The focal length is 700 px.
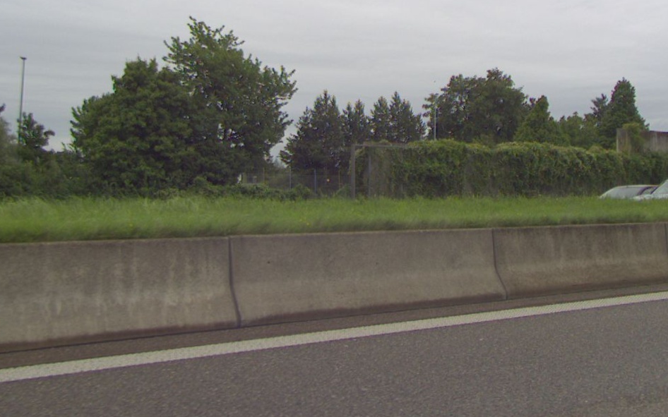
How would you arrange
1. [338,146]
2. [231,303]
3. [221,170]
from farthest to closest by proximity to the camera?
[338,146], [221,170], [231,303]

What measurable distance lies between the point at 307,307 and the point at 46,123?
35422mm

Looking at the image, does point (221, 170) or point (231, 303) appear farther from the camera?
point (221, 170)

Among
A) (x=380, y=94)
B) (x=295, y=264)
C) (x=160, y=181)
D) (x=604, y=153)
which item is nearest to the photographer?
(x=295, y=264)

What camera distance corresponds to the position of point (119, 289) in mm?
6068

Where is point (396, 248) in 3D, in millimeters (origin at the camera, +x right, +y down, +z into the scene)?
(693, 427, 7843)

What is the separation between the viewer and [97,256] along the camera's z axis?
596 cm

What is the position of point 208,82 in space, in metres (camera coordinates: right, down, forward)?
(-8.09, -7.85, 44.12)

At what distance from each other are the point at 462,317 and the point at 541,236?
8.43ft

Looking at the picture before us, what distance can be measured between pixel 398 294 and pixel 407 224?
35.6 inches

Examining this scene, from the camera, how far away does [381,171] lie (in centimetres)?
4404

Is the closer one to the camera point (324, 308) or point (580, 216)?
point (324, 308)

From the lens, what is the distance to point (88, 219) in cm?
638

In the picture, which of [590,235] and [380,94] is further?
[380,94]

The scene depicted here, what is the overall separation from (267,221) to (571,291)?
13.4ft

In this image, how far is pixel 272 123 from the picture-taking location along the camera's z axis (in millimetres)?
44136

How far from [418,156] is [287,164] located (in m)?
22.5

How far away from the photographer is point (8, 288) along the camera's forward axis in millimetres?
5601

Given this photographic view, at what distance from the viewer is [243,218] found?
7.23 meters

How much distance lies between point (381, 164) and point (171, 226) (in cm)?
3761

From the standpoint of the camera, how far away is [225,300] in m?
6.57

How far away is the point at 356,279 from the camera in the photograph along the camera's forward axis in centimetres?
747

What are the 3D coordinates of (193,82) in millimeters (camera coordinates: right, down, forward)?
(-8468, -7222, 40950)
